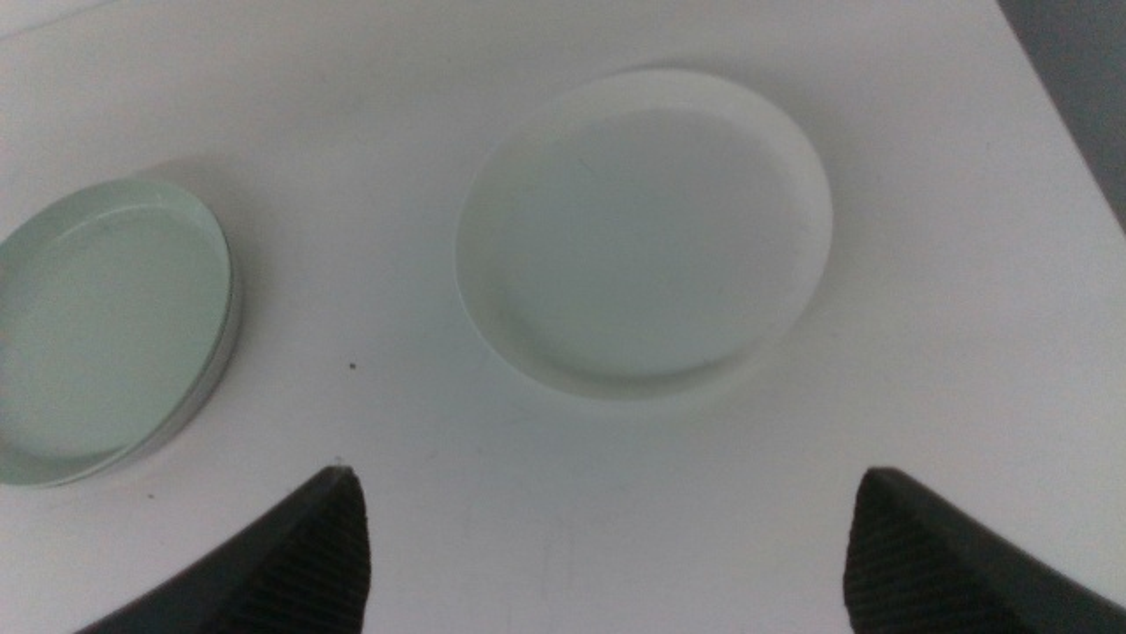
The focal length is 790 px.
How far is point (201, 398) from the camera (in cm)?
42.8
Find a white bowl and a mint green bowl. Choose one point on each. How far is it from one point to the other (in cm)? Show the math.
White bowl: at (643, 229), depth ≈ 40.5 cm
Mint green bowl: at (106, 335), depth ≈ 45.9 cm
Offset across the image ≈ 30.7 cm
Depth offset = 45.9 - 40.5 = 5.4 cm
Total distance = √(offset across the image² + depth offset²) = √(30.7² + 5.4²) = 31.2 cm
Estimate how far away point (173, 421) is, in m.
0.42
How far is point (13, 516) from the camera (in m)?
0.42
